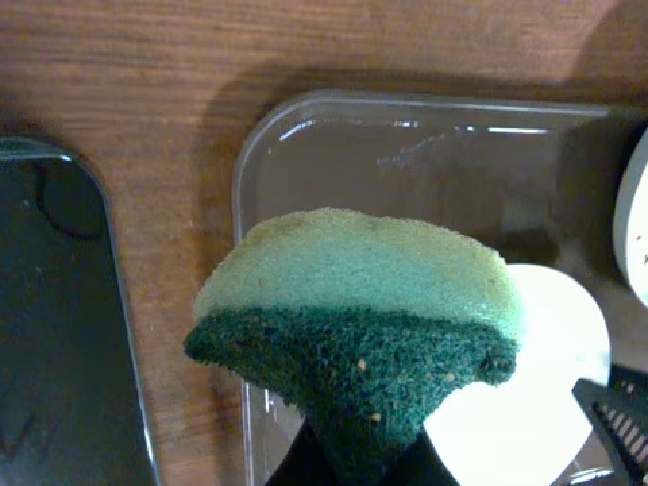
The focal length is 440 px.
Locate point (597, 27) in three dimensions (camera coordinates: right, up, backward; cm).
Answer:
(16.0, 12.7, -24.1)

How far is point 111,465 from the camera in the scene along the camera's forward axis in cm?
23.8

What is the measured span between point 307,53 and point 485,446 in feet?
0.874

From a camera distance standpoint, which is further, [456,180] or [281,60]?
[456,180]

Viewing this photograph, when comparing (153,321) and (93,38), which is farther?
(153,321)

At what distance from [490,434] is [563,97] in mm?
221

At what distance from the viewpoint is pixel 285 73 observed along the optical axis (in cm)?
21.0

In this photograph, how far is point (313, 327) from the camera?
0.072 meters

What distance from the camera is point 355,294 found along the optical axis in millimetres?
72

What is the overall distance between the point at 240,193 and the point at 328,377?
156mm

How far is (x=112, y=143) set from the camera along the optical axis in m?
0.203

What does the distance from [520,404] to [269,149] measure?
23.2 cm

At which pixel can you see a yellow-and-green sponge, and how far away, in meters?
[359, 317], 0.072 meters

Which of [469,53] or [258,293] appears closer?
[258,293]

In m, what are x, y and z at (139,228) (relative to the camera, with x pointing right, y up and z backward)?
(-0.085, 0.007, -0.214)

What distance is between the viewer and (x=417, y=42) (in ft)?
0.723

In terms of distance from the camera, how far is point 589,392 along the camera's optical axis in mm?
262

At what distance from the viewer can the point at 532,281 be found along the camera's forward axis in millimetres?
252
